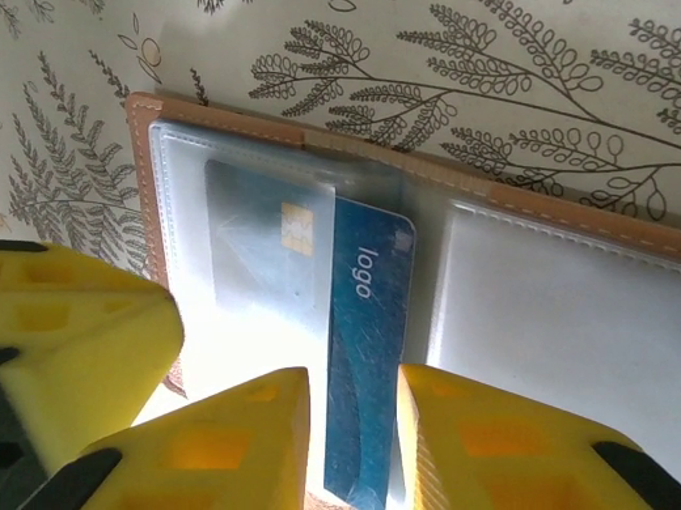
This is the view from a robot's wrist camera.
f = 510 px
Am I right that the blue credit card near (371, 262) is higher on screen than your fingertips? Yes.
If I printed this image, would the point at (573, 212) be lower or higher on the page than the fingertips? The point at (573, 212) is higher in the image.
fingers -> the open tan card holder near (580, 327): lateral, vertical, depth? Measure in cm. Approximately 4 centimeters right, 1 centimeter up and 0 centimeters back.
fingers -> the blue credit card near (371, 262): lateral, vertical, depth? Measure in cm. Approximately 0 centimeters right, 2 centimeters up and 2 centimeters forward.
